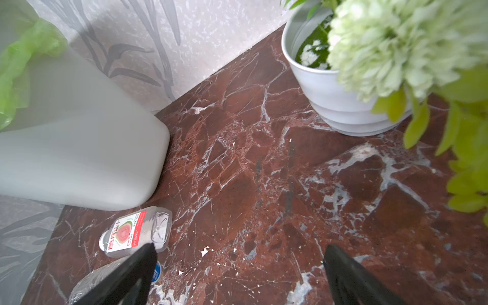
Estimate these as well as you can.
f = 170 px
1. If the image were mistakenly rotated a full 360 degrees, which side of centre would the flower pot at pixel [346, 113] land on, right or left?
right
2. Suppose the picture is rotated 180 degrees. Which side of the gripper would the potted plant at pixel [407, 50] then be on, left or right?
left
